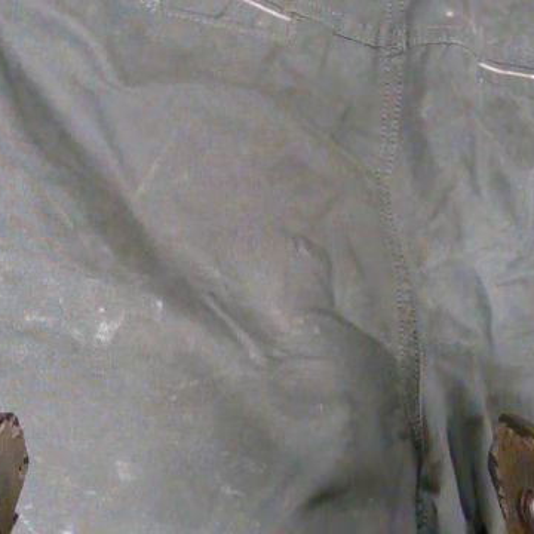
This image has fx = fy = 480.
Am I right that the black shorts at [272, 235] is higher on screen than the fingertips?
Yes.
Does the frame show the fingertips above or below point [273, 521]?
The fingertips appear above point [273, 521] in the frame.
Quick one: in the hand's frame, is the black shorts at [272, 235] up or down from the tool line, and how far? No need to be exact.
Down: 1 inch.
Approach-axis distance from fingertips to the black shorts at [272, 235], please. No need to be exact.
6 inches.
